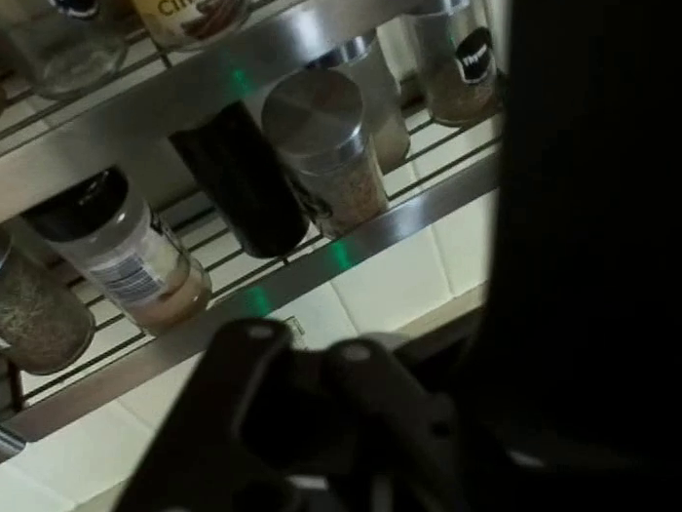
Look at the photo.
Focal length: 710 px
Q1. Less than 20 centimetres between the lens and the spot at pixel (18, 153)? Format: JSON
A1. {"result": false}

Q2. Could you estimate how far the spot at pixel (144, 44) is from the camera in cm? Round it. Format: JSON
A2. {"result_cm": 29}

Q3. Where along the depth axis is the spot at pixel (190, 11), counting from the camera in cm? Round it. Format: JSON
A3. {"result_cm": 27}

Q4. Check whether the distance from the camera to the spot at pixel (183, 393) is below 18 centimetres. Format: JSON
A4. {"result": true}

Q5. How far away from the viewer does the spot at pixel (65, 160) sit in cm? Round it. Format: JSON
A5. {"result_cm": 27}

